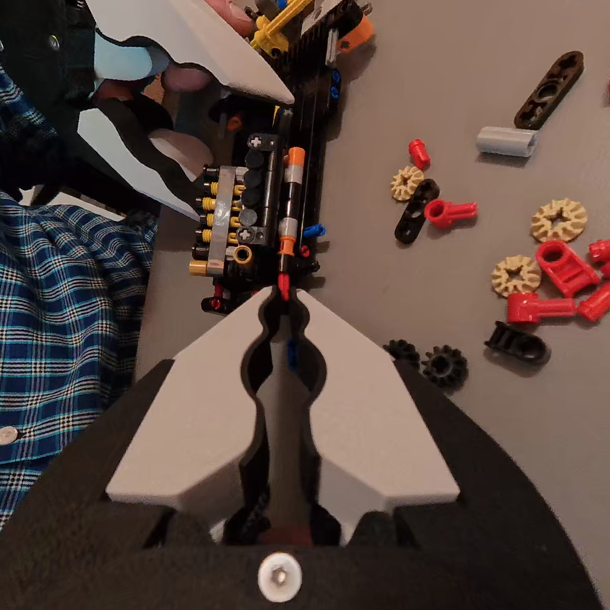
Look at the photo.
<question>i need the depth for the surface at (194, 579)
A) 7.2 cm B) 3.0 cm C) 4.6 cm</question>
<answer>C)</answer>
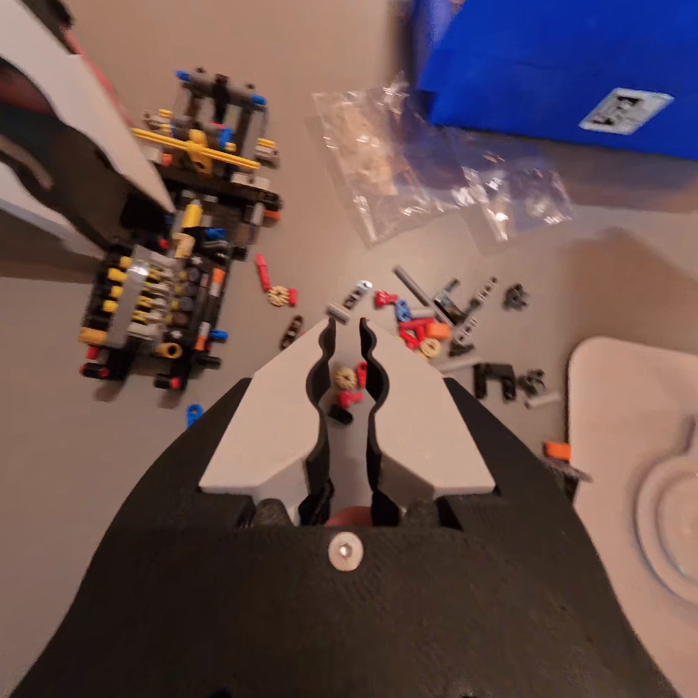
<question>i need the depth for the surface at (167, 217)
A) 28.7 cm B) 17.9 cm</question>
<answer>B)</answer>
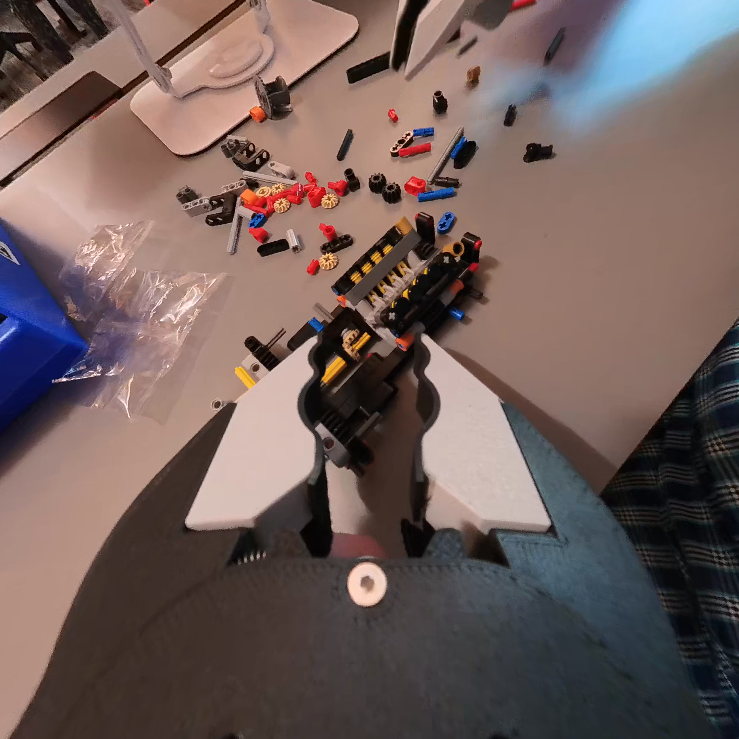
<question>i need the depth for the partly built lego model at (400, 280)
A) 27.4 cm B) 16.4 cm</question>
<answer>B)</answer>
